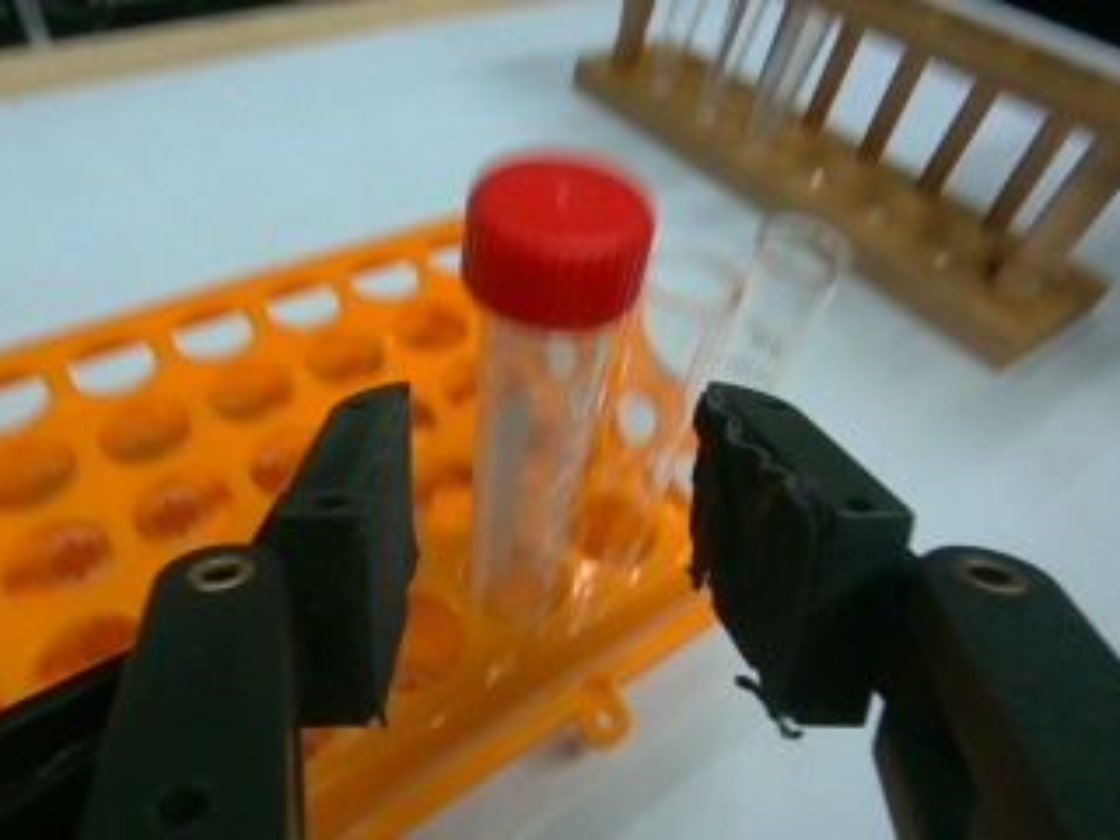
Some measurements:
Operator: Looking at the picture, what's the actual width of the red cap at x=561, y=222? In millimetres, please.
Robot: ~19mm
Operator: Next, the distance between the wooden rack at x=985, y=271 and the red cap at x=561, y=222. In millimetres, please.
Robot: ~273mm
